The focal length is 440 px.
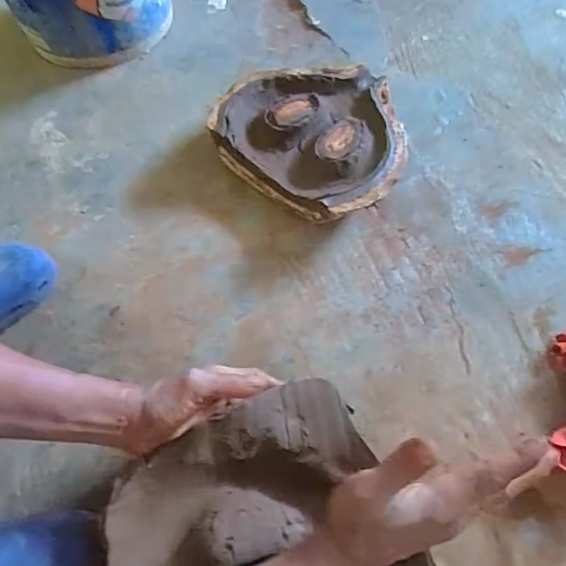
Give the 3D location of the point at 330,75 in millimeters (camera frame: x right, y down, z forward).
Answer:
(73, -319, 649)

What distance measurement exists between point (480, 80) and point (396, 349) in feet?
1.53

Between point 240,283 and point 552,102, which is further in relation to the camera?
point 552,102

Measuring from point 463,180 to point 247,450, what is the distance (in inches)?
18.05

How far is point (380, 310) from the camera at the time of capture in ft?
1.84

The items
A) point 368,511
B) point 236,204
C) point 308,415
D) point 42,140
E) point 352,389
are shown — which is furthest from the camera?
point 42,140

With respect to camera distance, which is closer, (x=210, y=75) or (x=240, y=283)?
(x=240, y=283)

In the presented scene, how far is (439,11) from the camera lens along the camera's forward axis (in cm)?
74.2

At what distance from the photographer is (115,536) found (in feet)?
1.34

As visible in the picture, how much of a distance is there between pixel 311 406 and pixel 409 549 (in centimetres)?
14.0

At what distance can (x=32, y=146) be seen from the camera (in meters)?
0.69

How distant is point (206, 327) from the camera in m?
0.56

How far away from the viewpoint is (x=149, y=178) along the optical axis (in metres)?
0.63

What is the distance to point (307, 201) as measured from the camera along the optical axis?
57.8 cm

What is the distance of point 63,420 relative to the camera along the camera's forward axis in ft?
1.25

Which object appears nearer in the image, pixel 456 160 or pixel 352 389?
pixel 352 389

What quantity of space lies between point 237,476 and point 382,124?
483 mm

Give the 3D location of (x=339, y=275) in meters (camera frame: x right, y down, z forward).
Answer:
(0.073, -0.012, 0.580)

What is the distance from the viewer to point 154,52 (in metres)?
0.74

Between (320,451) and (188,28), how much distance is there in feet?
2.42

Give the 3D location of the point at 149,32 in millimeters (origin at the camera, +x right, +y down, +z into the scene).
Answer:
(-228, -428, 714)

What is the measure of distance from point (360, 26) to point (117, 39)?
0.43 meters

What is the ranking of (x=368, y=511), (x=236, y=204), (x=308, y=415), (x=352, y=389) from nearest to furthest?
(x=368, y=511)
(x=308, y=415)
(x=352, y=389)
(x=236, y=204)
